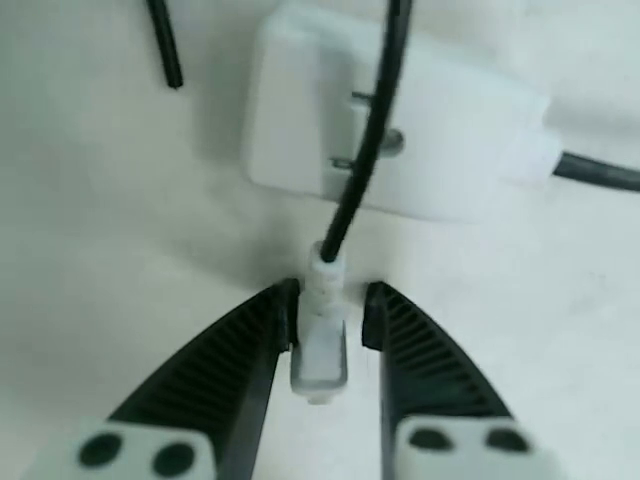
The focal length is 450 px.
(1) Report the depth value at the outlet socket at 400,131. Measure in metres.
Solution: About 0.077 metres from the camera.
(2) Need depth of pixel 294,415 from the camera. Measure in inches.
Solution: Looks like 5.8 inches.
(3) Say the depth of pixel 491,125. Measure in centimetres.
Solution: Approximately 7.5 centimetres.
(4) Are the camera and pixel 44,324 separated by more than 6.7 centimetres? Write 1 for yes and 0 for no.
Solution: 1
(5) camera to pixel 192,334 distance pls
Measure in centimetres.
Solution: Somewhere near 13.0 centimetres.
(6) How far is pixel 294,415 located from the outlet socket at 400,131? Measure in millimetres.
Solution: Just about 107 millimetres.
